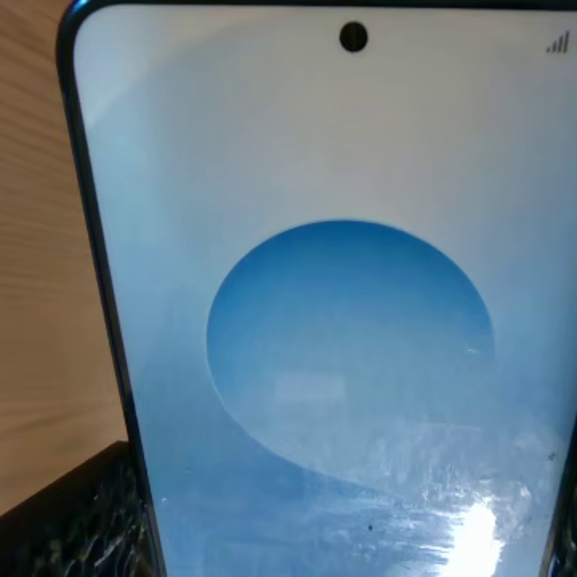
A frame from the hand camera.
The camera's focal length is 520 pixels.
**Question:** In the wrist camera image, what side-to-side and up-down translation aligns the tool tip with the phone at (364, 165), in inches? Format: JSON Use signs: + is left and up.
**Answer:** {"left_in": -0.1, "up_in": 2.2}

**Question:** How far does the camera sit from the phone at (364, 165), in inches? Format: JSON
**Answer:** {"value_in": 2.6}

